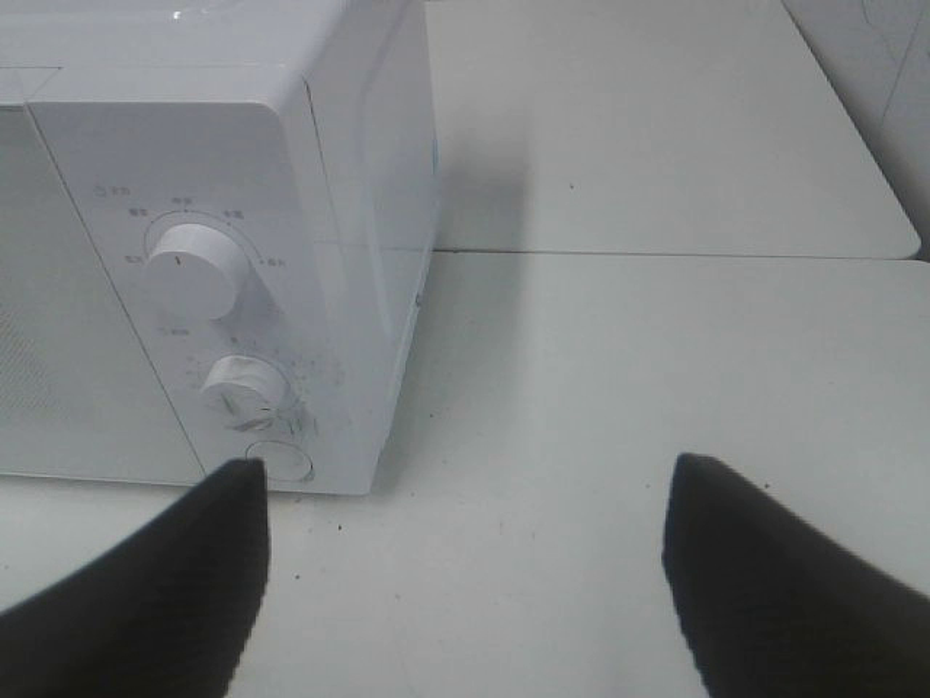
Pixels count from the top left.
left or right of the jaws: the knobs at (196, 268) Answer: Going by the photo, left.
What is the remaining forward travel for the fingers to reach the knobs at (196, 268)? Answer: 172 millimetres or so.
